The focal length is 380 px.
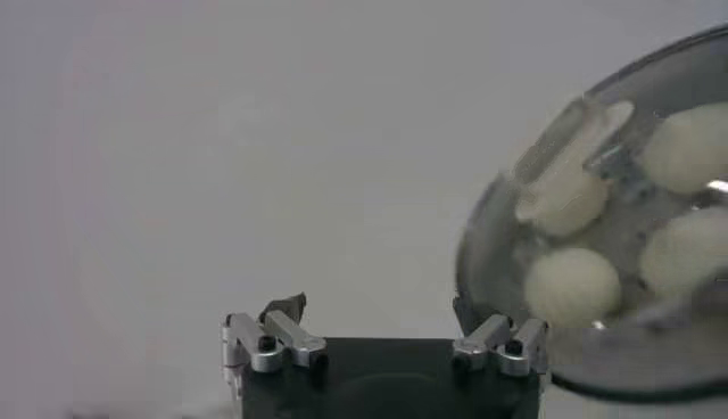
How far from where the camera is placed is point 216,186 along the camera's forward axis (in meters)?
0.60

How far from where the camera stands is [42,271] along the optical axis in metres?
0.63

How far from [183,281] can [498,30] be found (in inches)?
25.83

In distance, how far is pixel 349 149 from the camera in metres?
0.60

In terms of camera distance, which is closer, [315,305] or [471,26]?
[471,26]

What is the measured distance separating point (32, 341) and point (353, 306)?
58.0 centimetres

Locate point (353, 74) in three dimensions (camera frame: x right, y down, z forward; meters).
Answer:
(-0.018, -0.204, 0.561)

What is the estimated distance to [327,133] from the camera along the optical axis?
58.8cm

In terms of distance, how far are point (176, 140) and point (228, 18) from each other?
0.20 meters

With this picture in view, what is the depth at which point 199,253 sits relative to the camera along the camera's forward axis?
640 mm

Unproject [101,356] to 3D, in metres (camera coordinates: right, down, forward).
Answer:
(-0.490, 0.271, 0.689)

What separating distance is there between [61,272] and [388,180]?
1.898ft

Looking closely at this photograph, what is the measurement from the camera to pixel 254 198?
0.61m

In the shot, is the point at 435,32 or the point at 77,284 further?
the point at 77,284

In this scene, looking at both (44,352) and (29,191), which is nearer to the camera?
(29,191)

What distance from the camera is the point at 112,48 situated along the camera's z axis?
535 mm

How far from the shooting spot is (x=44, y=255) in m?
0.62

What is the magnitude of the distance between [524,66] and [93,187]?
27.58 inches

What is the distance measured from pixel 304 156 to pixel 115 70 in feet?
0.98

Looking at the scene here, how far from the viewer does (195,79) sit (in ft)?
1.82

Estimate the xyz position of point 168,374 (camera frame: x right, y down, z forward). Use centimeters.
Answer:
(-37.1, 30.8, 70.1)
